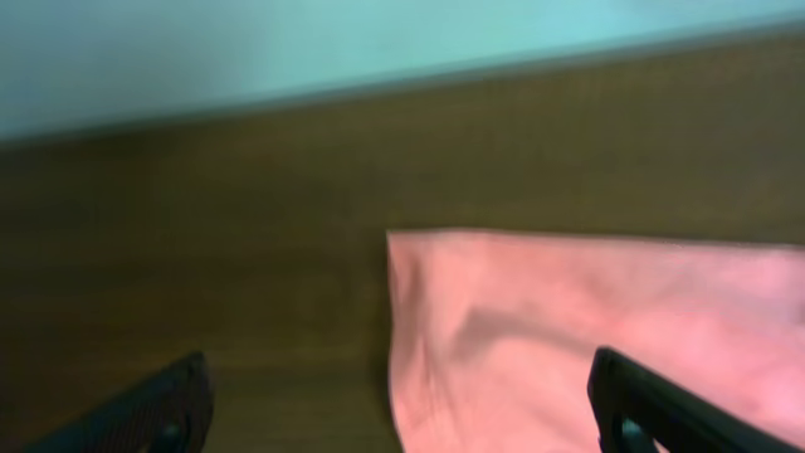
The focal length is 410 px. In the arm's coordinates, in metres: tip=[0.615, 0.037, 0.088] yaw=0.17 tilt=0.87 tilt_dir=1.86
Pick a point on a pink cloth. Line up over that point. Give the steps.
Pink cloth: pixel (512, 301)
Spot straight below the gripper: (431, 384)
Offset right in the image ≈ 0.037 m
Offset up in the image ≈ 0.035 m
Image right, in the arm's axes = (cos(yaw), sin(yaw)) = (cos(0.17), sin(0.17)) = (0.986, 0.169)
Image up, in the arm's axes = (-sin(yaw), cos(yaw)) = (-0.169, 0.986)
Move = offset right × image right + offset up × image up = 0.037 × (0.986, 0.169) + 0.035 × (-0.169, 0.986) = (0.031, 0.041) m
Target = tip + move = (0.615, 0.037) + (0.031, 0.041) = (0.646, 0.078) m
Distance to move = √(0.031² + 0.041²) = 0.051 m
Lined up before moving (within 0.02 m)? 0.051 ≥ 0.02, so no
